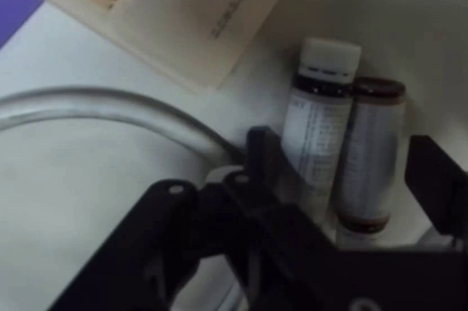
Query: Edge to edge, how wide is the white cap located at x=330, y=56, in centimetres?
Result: 2
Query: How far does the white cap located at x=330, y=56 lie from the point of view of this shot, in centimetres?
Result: 15
